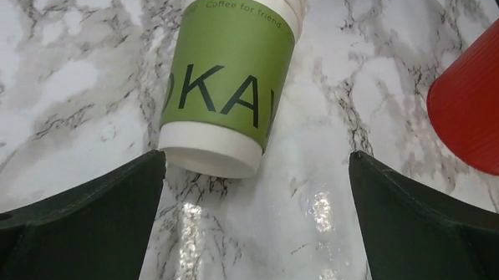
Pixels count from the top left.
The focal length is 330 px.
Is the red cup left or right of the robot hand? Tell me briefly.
Relative to my fingers, the red cup is on my right.
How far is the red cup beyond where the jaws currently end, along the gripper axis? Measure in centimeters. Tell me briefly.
Looking down the gripper's axis, the fingertips are behind the red cup by 7.7 centimeters.
